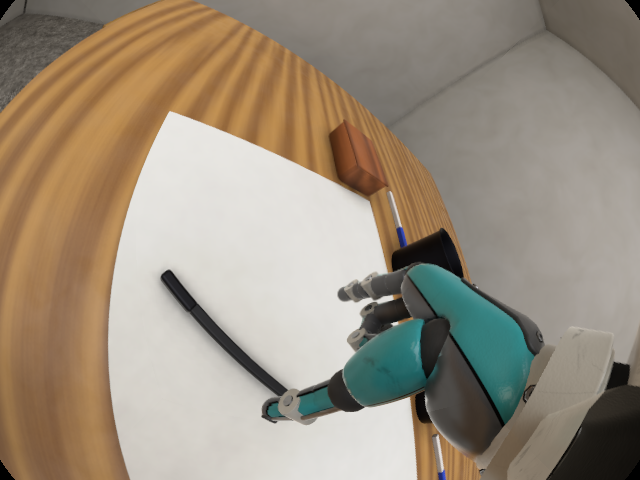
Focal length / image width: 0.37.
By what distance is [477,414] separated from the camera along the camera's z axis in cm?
2.8

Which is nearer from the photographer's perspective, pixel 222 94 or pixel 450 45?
pixel 222 94

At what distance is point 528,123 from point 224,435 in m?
2.360

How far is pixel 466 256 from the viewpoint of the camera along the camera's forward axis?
5.021 feet

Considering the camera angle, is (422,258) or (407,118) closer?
(422,258)

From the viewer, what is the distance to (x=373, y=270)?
1.128ft

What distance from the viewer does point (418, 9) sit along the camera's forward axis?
1124 millimetres

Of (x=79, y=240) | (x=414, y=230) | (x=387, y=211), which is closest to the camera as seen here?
(x=79, y=240)

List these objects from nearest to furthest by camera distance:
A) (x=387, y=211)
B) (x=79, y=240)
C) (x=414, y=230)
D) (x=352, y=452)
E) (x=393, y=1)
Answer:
(x=79, y=240)
(x=352, y=452)
(x=387, y=211)
(x=414, y=230)
(x=393, y=1)

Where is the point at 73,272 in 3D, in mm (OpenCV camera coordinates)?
(-171, 23, 96)

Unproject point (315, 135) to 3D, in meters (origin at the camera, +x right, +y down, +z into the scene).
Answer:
(-0.008, -0.192, 0.401)

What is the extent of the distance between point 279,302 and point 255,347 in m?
0.050

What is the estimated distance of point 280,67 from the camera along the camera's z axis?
1.457 ft

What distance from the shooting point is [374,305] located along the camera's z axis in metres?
0.109

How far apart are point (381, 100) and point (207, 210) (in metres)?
2.434

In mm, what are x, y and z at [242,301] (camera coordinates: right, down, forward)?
(-65, 52, 186)

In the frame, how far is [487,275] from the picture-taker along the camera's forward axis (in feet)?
4.511

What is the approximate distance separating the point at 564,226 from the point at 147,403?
1993mm

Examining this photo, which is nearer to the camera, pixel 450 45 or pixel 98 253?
pixel 98 253

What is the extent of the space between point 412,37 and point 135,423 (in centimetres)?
247.3

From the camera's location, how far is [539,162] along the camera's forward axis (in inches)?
44.99

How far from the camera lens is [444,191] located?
1.767 metres

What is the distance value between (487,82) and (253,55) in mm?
2373
